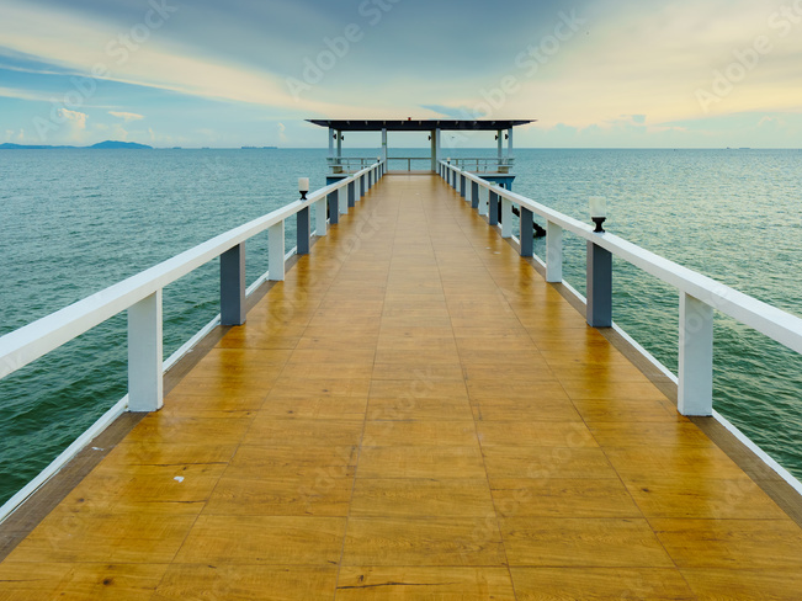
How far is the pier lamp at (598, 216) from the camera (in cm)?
515.8
